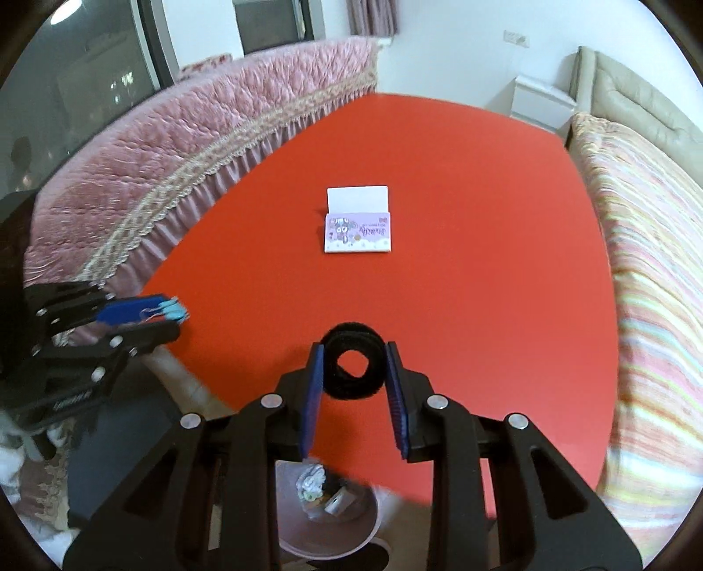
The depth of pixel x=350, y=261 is 258 mm.
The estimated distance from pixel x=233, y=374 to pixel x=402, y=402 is 171 mm.
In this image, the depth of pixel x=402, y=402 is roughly 79 mm.
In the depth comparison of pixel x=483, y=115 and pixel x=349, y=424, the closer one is pixel x=349, y=424.
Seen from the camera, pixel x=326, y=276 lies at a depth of 251 mm.
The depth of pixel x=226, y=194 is 358 mm.
